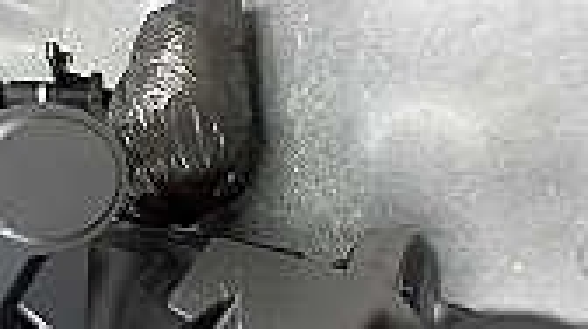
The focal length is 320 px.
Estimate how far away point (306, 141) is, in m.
0.473
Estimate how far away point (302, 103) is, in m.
0.471
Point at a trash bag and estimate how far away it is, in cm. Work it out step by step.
Position in the image: (180, 117)
Edges: (109, 118), (245, 108)
Size in pixels = √((245 - 109)² + (118 - 108)²) = 136 px
True size ≈ 17.9 cm
Distance = focal length · true size / size in pixels = 320 · 17.9 / 136 = 42.1 cm
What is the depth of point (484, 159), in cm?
34.6
